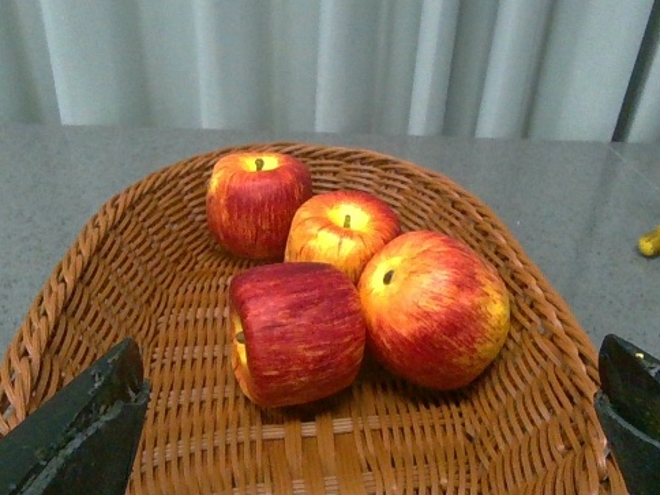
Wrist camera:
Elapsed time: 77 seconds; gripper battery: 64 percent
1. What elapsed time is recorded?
77 seconds
2. Is the apple basket at (82, 291) or the surface at (505, 131) the nearer one? Reply in plain English.
The apple basket at (82, 291) sits closer.
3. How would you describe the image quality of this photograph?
Slightly grainy, but reasonably clear.
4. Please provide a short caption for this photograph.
Four red and yellow apples rest in a brown wicker basket.
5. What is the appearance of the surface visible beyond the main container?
A smooth, grey, speckled surface.
